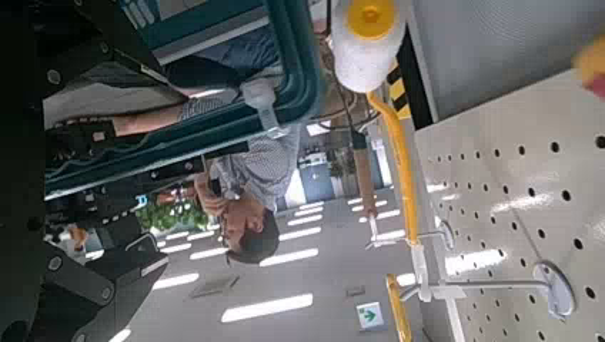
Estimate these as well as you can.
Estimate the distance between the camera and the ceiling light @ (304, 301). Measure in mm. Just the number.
3518
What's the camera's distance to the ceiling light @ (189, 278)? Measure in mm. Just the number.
4478
